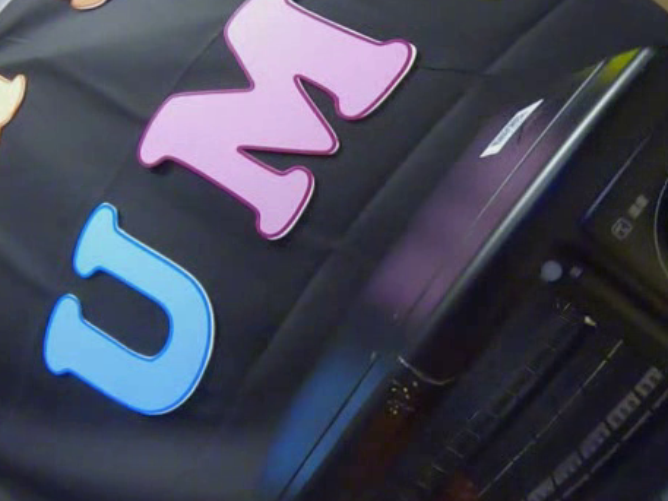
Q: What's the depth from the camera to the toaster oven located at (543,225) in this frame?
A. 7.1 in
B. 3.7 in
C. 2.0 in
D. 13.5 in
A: B
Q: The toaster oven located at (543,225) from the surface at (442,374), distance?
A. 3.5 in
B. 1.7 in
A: B
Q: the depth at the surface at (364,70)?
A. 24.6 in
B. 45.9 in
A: A
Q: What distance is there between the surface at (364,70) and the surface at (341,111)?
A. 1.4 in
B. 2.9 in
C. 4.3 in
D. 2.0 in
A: B
